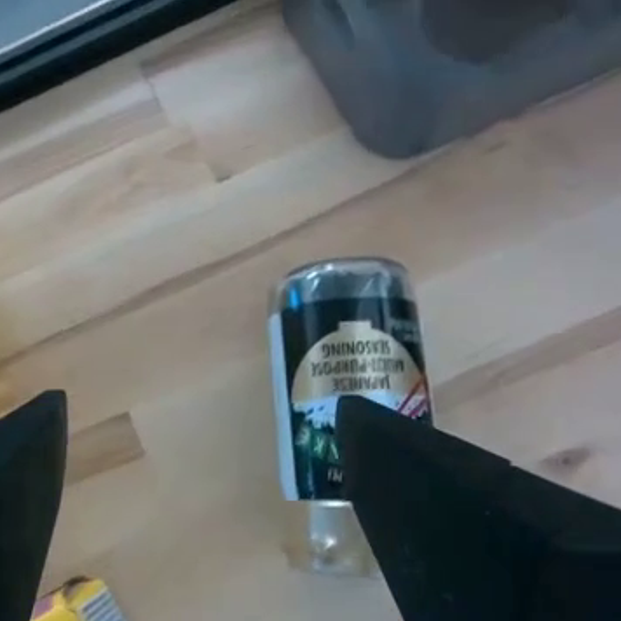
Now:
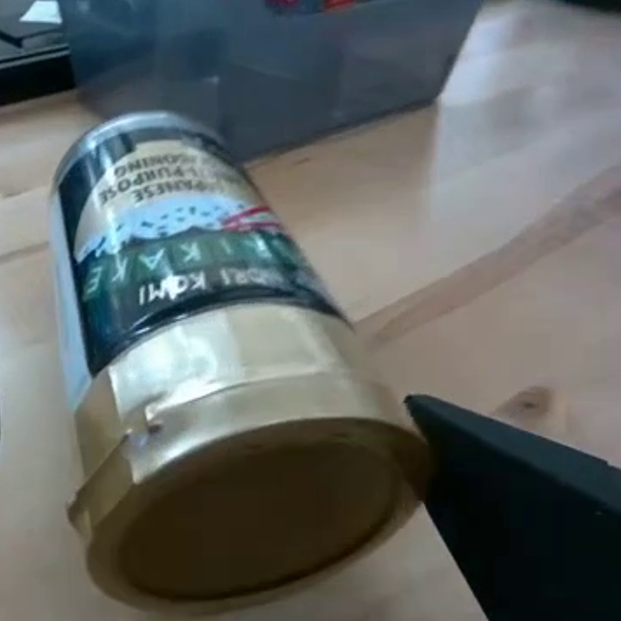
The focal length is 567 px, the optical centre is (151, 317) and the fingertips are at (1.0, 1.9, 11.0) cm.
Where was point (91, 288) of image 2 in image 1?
[301, 440]
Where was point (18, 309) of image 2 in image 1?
[240, 320]
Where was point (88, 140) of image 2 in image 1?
[307, 279]
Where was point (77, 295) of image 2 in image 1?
[292, 433]
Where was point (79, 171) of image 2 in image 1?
[300, 319]
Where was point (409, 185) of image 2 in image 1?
[606, 187]
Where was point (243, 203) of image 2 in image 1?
[400, 397]
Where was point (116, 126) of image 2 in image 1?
[330, 272]
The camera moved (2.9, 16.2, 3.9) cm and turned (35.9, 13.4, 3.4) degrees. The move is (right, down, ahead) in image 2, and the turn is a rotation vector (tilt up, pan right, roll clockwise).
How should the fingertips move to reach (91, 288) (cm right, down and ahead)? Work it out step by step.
In image 1: (301, 440)
Lens distortion: small
Corrected for the turn = (301, 440) rotated by (-35.9, -13.4, -3.4) degrees = (218, 919)
Parallax in y = 919 - 288 = 631 px
Pixels from centre = 919 - 317 = 602 px
Depth = (focal length × move down - pixels from centre × move ahead) / parallax = (567 × 16.2 - 602 × 3.9) / 631 = (9185.4 - 2347.8) / 631 = 6837.6 / 631 = 10.8 cm
Right of the camera = (x - centre x) × depth / focal length = (91 - 151) × 10.8 / 567 = -1.1 cm
Down from the camera = (y - centre y) × depth / focal length = (288 - 317) × 10.8 / 567 = -0.6 cm
From the fingertips = (right, down, depth) - fingertips = (-1.1, -0.6, 10.8) - (1.0, 1.9, 11.0) = (-2.1, -2.5, -0.2) cm
Would closing now pinch that exact spot? no
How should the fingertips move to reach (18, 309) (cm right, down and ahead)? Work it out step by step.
In image 1: (240, 320)
Lens distortion: small
Corrected for the turn = (240, 320) rotated by (-35.9, -13.4, -3.4) degrees = (119, 728)
Parallax in y = 728 - 309 = 419 px
Pixels from centre = 728 - 317 = 411 px
Depth = (focal length × move down - pixels from centre × move ahead) / parallax = (567 × 16.2 - 411 × 3.9) / 419 = (9185.4 - 1602.9) / 419 = 7582.5 / 419 = 18.1 cm
Right of the camera = (x - centre x) × depth / focal length = (18 - 151) × 18.1 / 567 = -4.2 cm
Down from the camera = (y - centre y) × depth / focal length = (309 - 317) × 18.1 / 567 = -0.3 cm
From the fingertips = (right, down, depth) - fingertips = (-4.2, -0.3, 18.1) - (1.0, 1.9, 11.0) = (-5.2, -2.2, 7.1) cm
Would closing now pinch that exact spot? no
